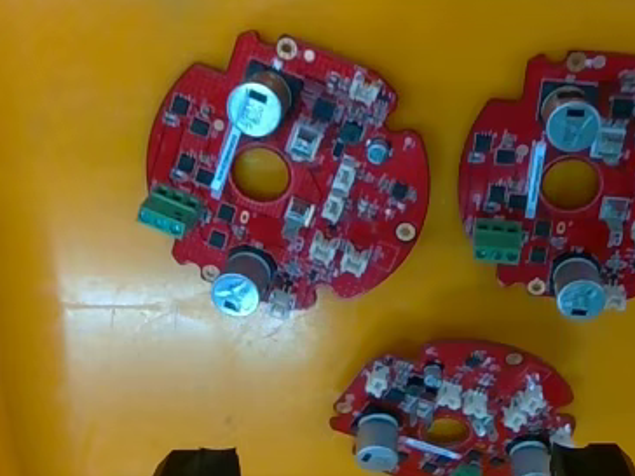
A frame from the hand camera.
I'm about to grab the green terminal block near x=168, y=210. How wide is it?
roughly 0.7 inches
